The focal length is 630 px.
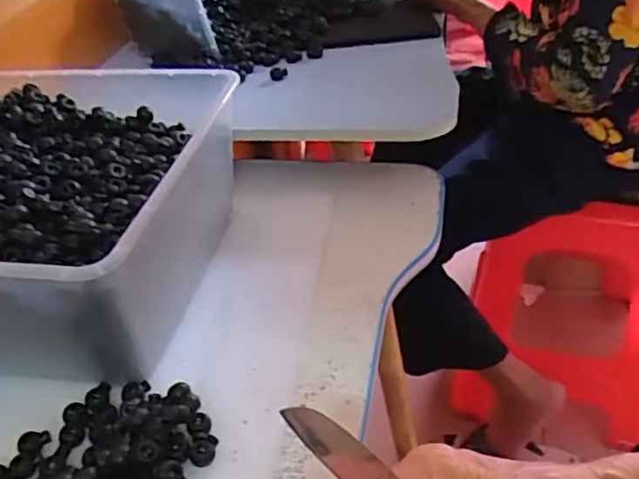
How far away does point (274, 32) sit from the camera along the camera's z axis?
896 millimetres

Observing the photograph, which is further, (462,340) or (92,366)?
(462,340)

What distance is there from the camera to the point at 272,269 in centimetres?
60.8

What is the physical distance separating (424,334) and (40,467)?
0.706m

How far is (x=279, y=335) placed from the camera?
1.718 feet

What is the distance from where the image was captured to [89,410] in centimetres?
46.3

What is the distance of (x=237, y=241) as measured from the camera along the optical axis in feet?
2.048

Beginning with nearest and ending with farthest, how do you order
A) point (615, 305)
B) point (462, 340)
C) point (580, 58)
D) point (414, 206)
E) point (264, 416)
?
point (264, 416), point (414, 206), point (580, 58), point (462, 340), point (615, 305)

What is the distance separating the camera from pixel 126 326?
447mm

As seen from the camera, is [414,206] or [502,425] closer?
[414,206]

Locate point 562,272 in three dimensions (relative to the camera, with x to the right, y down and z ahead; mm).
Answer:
(560, 79, 1454)

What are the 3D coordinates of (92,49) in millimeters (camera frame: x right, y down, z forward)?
(-345, -286, 971)

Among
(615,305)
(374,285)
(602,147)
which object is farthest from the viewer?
(615,305)

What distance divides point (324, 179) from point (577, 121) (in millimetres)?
375

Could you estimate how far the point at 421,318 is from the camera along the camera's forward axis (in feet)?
3.370

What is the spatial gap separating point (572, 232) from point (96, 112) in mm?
681

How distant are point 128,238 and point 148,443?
13.8 cm

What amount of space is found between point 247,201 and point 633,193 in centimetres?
57.9

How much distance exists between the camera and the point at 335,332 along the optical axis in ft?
1.737

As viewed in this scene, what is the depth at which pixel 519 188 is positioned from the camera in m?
0.895

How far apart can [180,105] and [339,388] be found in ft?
1.091

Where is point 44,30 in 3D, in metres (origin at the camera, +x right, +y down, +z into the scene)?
(-0.412, -0.311, 0.960)

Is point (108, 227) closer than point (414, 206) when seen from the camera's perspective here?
Yes
